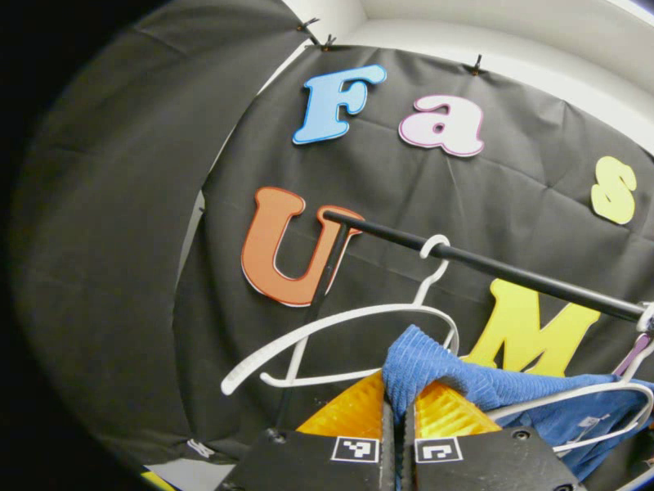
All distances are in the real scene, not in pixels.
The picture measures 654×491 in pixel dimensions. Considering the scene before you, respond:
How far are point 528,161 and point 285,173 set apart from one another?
2.056 ft

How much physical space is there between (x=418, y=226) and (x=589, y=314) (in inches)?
19.10

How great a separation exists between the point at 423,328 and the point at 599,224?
0.551 m

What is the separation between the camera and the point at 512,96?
1.642ft

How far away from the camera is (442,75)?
584 mm

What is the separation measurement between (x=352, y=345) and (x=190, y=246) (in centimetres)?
55.9

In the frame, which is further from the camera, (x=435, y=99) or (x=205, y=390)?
(x=205, y=390)

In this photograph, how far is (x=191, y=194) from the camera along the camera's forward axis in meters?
0.654

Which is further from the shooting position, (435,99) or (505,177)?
(435,99)

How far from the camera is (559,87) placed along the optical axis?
43.7 cm

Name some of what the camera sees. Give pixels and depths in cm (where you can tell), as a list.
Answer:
- black rail [533,282]: 16.7 cm
- black cloth wall [124,223]
- blue knit garment [452,371]: 9.9 cm
- empty white hanger [337,339]

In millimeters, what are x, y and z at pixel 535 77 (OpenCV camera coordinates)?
(612, -663, 475)

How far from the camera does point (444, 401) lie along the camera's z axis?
0.281 ft

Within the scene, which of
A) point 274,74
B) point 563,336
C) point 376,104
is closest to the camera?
point 563,336

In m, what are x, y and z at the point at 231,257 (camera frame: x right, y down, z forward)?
(-0.255, 0.033, 0.660)

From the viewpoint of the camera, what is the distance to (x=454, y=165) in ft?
1.780

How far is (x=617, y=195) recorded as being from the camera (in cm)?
34.8

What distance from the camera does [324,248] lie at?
598 mm
